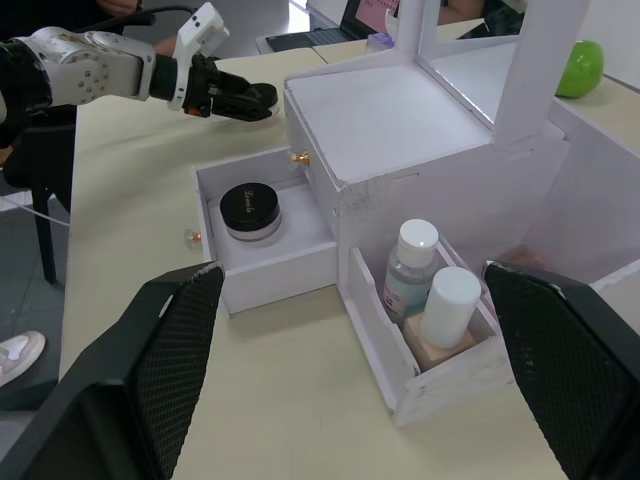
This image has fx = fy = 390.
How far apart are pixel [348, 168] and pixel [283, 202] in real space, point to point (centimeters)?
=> approximately 15.2 centimeters
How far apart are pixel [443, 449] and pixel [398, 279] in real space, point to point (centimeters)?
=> approximately 11.9 centimeters
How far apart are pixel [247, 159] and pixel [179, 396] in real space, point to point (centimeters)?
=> approximately 33.1 centimeters
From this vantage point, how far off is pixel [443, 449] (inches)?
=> approximately 10.2 inches
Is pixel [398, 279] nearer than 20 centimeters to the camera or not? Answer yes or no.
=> no
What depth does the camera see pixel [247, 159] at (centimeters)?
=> approximately 38.3 centimeters
